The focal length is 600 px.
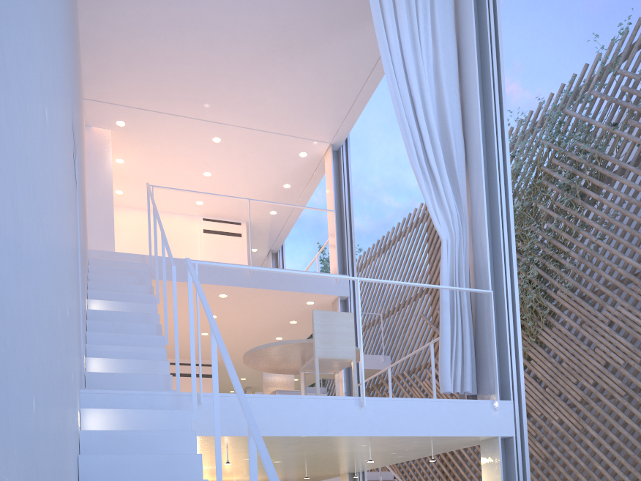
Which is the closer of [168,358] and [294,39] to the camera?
[294,39]

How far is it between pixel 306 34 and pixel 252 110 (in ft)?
2.46

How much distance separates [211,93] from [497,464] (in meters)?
3.19

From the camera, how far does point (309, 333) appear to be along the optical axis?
217 inches

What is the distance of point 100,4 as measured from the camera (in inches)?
159

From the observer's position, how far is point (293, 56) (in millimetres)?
4429

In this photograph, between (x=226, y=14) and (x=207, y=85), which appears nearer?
(x=226, y=14)

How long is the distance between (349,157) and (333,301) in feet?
3.64

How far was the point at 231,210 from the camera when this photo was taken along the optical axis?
6047 millimetres

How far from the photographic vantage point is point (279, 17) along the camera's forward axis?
4169 mm

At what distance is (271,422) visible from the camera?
2.28m

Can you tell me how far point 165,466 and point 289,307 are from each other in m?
3.14

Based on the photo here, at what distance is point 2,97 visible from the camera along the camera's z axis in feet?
2.33

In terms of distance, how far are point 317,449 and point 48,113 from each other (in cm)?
186

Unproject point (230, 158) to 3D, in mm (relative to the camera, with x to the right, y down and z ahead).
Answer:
(-703, -577, 5341)

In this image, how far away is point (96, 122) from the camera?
490 cm

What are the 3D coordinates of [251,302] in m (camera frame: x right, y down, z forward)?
(-0.53, 0.45, 4.77)

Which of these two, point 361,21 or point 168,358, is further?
point 168,358

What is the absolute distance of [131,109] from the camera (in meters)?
4.79

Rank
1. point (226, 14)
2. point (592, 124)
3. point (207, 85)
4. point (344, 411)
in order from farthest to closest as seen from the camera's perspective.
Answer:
1. point (592, 124)
2. point (207, 85)
3. point (226, 14)
4. point (344, 411)

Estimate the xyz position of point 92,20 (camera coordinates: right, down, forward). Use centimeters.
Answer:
(-127, -112, 414)

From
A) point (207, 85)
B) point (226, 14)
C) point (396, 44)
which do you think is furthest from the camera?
point (207, 85)

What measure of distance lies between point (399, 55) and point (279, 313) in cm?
227
